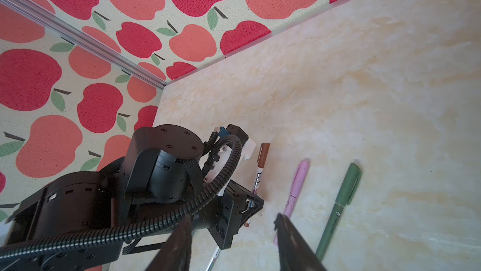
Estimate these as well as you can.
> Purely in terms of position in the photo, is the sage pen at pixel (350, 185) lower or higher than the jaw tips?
higher
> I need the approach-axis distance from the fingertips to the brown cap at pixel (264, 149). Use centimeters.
22.1 centimeters
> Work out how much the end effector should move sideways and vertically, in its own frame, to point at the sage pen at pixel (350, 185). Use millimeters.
right by 167 millimeters / down by 102 millimeters
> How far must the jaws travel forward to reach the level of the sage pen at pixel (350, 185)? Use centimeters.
12.6 centimeters
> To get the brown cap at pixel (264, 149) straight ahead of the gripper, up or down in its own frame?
down
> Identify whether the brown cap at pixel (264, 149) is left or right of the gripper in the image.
right
